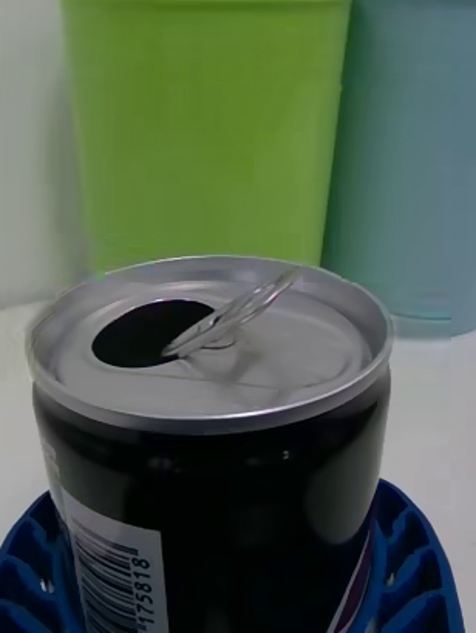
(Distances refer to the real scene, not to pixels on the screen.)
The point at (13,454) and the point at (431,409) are 238 mm apart.
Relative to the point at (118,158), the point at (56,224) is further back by 126 mm.
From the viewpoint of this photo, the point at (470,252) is 400 mm away.
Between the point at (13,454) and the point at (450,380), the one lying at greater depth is the point at (450,380).
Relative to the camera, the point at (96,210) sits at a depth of 344 mm.
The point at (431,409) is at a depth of 363 mm.
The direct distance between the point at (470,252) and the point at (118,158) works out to 237 mm.
